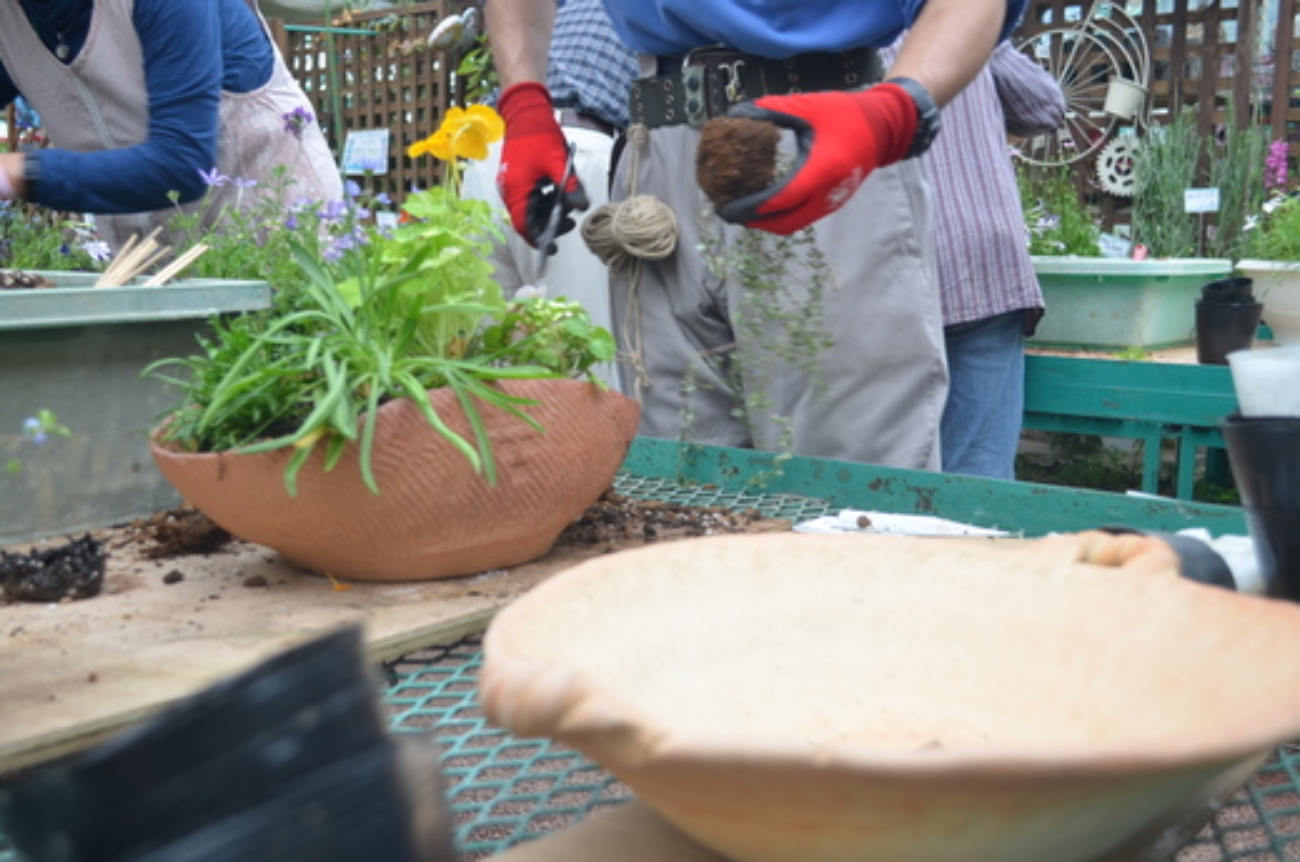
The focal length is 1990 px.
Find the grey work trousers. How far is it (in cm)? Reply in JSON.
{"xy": [742, 362], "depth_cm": 204.5}
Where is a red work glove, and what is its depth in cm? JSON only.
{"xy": [825, 151], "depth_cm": 174.3}
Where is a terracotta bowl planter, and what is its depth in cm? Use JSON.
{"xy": [422, 487], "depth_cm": 156.0}
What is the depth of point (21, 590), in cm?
156.0
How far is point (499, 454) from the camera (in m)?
1.588
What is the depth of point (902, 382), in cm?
219.4
